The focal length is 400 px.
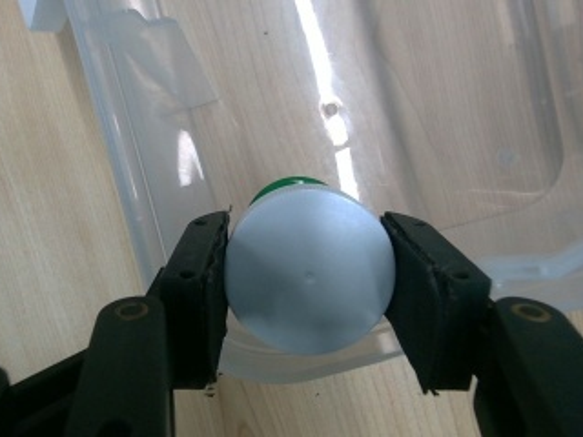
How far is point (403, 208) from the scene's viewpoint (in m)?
0.203

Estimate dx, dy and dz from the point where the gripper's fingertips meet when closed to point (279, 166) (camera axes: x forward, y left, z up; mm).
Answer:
(85, 9, 32)

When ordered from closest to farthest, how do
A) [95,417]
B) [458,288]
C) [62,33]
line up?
[95,417] → [458,288] → [62,33]

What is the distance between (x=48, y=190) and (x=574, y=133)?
0.267 metres

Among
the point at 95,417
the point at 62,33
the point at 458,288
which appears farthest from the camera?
the point at 62,33

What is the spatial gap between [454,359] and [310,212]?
0.039 metres

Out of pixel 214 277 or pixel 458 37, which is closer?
pixel 214 277

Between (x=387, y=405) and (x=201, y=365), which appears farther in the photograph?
(x=387, y=405)

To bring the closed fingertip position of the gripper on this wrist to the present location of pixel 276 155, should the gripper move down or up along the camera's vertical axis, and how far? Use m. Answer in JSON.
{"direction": "up", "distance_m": 0.038}

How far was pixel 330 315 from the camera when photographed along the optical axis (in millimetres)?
86

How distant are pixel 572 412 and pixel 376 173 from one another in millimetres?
159

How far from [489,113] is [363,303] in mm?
159

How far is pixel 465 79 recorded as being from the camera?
0.656ft

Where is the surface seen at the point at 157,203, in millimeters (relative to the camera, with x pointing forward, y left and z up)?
(196, 67, 8)

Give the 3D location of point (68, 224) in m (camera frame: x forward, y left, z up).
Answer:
(0.195, 0.113, -0.003)

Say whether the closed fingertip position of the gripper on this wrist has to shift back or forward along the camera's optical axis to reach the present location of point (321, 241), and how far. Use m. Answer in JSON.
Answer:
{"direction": "back", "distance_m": 0.028}

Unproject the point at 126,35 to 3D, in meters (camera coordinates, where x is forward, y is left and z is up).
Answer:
(0.188, 0.080, 0.089)

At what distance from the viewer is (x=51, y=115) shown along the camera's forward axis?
0.190 m

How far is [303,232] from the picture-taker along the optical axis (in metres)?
0.084

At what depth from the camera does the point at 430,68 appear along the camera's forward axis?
0.651ft

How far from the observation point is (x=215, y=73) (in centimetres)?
19.3

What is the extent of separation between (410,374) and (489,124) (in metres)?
0.134

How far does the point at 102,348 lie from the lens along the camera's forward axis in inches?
2.30

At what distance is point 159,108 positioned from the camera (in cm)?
19.3

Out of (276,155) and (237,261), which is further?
(276,155)

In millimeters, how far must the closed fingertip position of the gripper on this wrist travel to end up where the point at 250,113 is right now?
104
